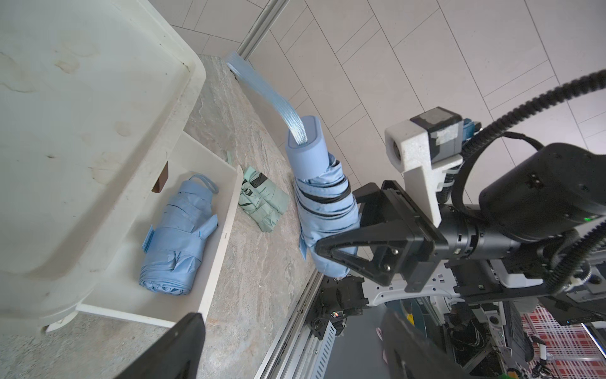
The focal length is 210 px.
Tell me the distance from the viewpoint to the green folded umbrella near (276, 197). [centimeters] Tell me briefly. Approximately 59.7 cm.
